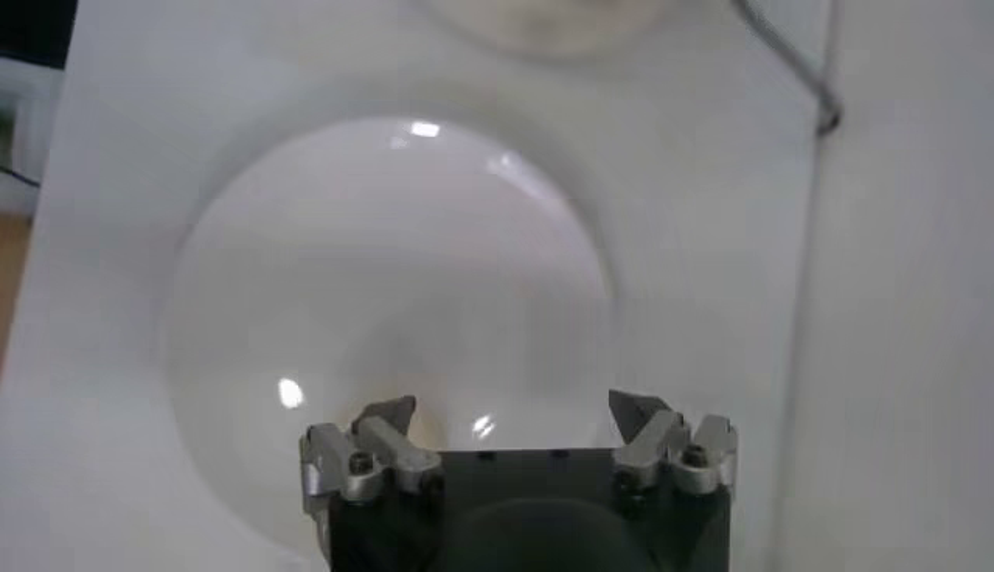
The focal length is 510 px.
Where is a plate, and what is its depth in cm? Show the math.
Position in the image: (389, 279)
Edges: (170, 392), (590, 240)
Apparent size = sqrt((590 - 170)^2 + (392 - 240)^2) = 447 px
True size: about 30.9 cm
Depth = focal length * true size / apparent size = 510 * 30.9 / 447 = 35.3 cm
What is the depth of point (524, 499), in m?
0.14
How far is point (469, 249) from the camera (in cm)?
38.8
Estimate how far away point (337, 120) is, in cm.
37.7
